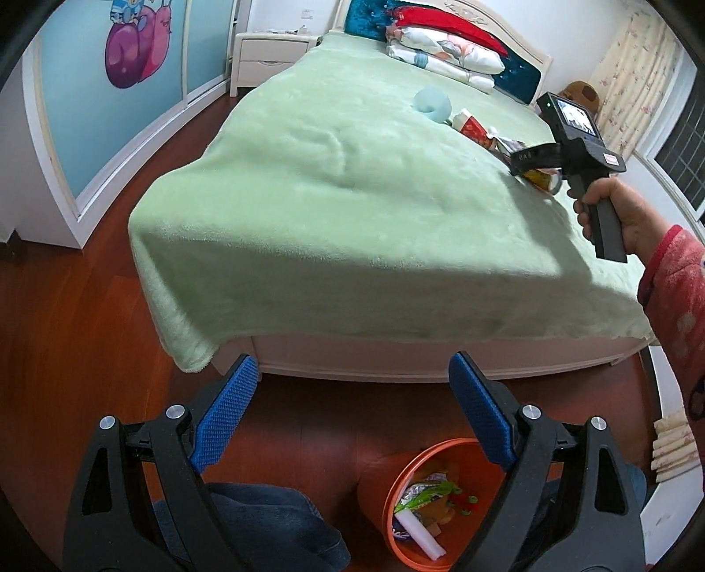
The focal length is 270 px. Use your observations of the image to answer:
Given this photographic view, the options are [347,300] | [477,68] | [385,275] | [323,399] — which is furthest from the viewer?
[477,68]

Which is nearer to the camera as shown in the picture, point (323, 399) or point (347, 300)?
point (347, 300)

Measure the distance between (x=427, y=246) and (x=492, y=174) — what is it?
0.175m

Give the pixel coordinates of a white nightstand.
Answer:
[269,53]

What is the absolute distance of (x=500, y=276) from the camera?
9.01 inches

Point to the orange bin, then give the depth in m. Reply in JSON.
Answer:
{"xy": [387, 497], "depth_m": 0.279}

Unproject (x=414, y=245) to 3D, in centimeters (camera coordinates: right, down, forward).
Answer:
(4.9, -3.4, 22.0)

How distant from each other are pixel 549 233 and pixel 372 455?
559 millimetres

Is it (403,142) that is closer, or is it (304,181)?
(304,181)

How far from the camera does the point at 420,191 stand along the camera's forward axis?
0.801 ft

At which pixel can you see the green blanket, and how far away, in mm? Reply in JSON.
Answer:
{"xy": [353, 211], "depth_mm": 225}

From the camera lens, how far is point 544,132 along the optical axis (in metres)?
1.026

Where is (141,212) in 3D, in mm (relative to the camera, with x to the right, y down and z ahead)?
(-181, -62, 170)

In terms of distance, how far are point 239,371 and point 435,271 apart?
0.176 m

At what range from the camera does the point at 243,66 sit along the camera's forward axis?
1239 millimetres

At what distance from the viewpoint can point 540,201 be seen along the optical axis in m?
0.304

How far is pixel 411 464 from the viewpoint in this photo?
1.014ft

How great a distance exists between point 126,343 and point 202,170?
595 millimetres

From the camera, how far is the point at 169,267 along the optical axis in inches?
7.70

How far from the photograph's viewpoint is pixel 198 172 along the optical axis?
8.15 inches
